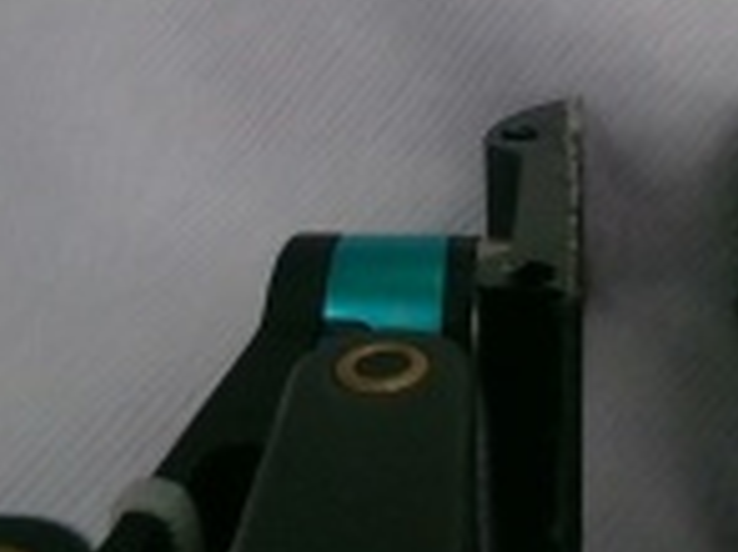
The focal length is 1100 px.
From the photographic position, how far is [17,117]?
0.458 feet

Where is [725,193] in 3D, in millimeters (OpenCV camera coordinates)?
(33, -7, 97)

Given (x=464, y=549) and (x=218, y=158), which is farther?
(x=218, y=158)

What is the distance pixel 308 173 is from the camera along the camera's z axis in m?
0.112

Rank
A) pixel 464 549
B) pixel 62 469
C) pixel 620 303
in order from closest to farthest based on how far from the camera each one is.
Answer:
pixel 464 549
pixel 620 303
pixel 62 469

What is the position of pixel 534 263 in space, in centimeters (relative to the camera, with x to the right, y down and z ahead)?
(1.2, -0.1, 7.6)

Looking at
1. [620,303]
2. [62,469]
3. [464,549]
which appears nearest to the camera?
[464,549]

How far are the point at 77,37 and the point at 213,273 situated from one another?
0.128 feet

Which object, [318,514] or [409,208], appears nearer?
[318,514]

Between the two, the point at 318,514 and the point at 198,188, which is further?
the point at 198,188

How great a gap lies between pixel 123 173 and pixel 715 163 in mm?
70

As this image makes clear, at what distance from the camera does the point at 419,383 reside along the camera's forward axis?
6.9 cm

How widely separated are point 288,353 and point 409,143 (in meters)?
0.037

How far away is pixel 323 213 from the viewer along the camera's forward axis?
109mm

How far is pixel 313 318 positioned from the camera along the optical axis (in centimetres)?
8.1

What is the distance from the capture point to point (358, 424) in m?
0.066

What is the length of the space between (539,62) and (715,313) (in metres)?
0.030

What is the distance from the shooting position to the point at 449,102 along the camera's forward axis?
0.109 meters

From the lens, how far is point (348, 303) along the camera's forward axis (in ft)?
0.269

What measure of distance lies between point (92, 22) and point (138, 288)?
0.038m

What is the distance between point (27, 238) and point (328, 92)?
40mm

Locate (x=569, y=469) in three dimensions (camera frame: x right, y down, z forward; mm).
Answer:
(14, 13, 77)

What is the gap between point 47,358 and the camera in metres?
0.127
